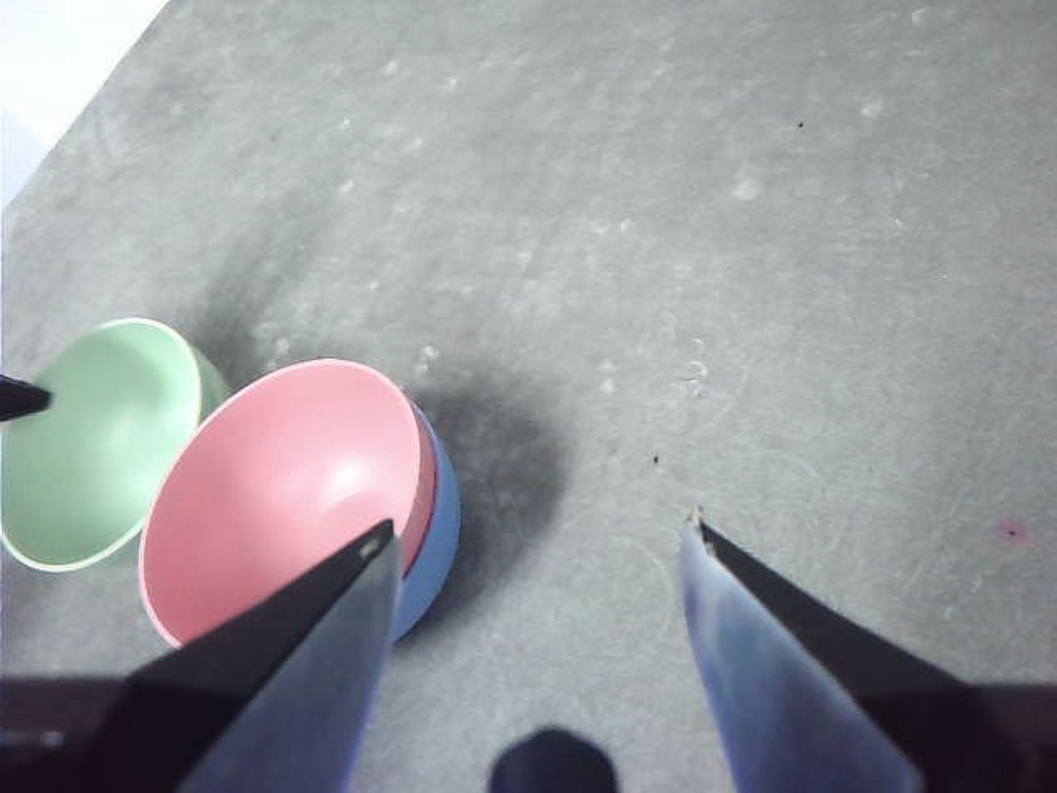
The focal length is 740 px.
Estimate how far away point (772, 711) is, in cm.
9.5
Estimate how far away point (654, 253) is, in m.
0.457
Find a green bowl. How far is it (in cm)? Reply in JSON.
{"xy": [86, 461], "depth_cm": 47.6}
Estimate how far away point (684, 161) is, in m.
0.485
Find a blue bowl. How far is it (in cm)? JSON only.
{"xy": [426, 574], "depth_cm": 33.4}
